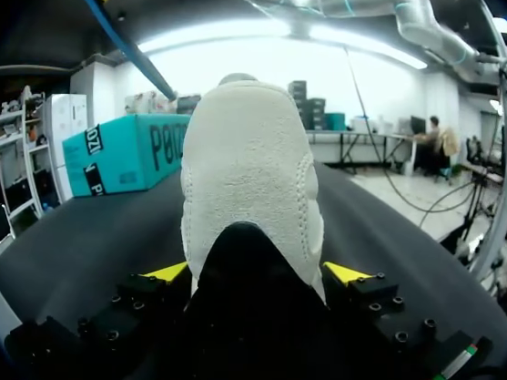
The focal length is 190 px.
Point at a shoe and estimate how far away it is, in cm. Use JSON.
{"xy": [250, 169], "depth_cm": 8.0}
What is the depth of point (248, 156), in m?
0.080
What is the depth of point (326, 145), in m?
3.138
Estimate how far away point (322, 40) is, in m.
2.419
